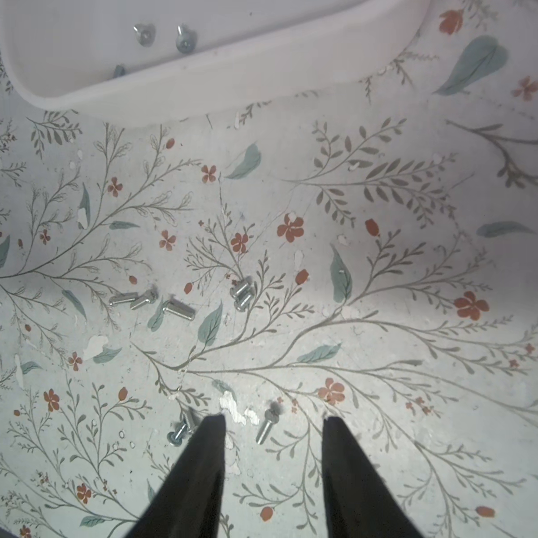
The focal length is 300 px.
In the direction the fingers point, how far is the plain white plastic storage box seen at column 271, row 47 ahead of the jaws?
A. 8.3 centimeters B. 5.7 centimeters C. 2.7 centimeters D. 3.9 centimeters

A

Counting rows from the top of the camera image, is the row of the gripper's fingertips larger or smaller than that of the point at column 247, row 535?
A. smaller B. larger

A

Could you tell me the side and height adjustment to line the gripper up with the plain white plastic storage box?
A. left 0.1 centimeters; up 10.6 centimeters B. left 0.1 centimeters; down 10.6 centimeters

A

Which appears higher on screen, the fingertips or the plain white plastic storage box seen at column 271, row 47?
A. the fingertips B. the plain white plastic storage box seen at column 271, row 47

B

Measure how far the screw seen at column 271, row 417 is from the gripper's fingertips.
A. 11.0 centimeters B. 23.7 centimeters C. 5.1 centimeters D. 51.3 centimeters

A

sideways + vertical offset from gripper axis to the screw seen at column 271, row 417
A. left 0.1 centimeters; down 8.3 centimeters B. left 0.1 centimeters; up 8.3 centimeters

A

